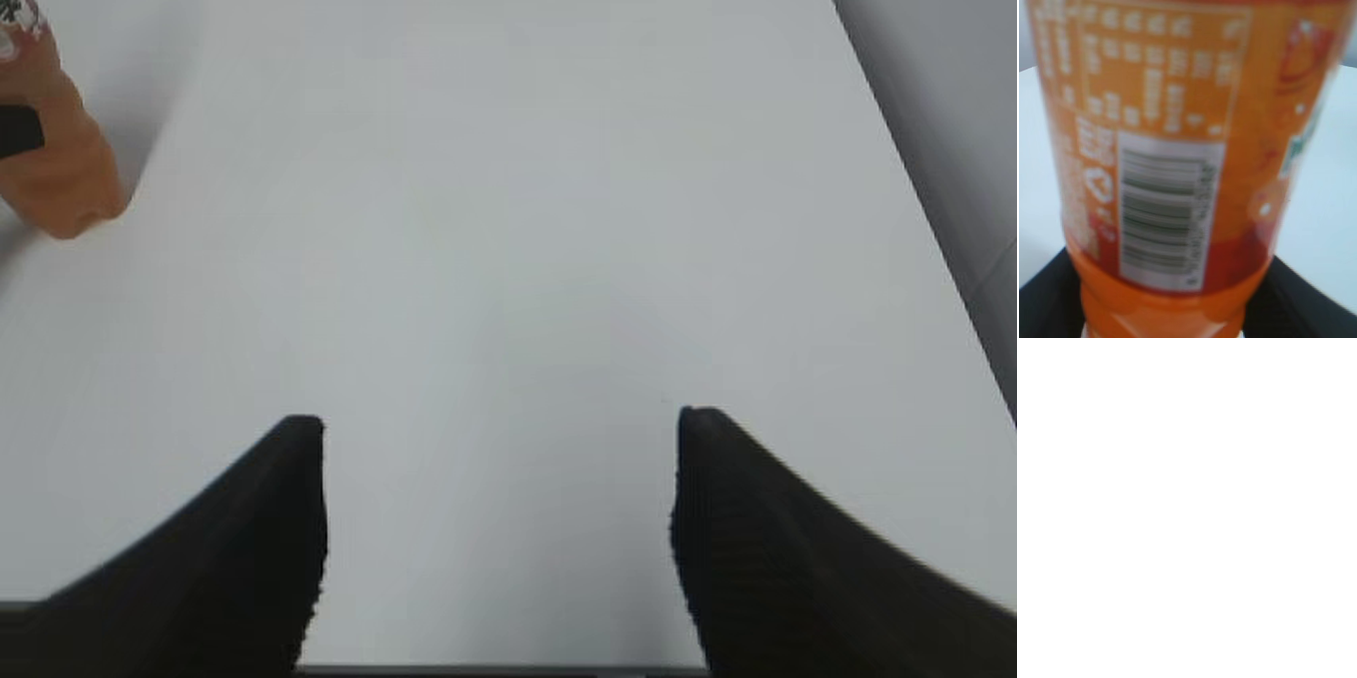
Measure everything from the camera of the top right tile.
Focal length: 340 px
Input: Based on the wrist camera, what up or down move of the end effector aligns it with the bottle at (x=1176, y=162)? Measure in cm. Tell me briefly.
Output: It's 5.4 centimetres up.
